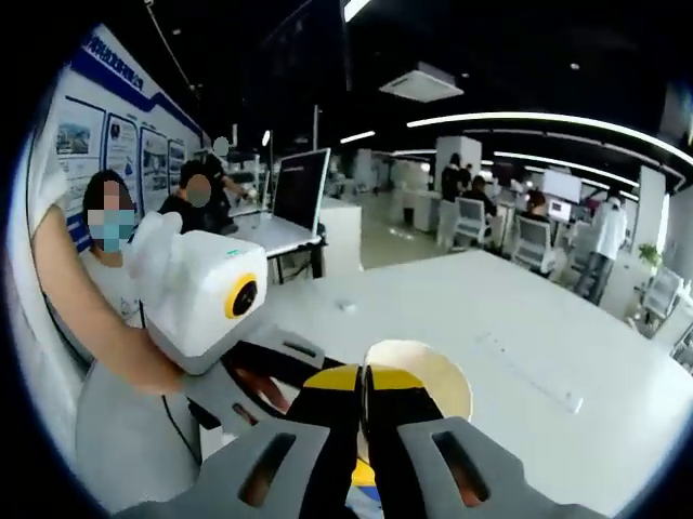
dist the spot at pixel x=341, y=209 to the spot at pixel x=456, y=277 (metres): 1.485
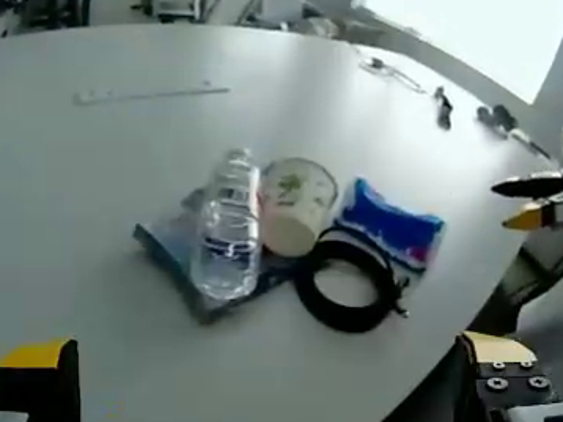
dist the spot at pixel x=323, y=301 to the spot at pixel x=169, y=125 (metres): 0.341
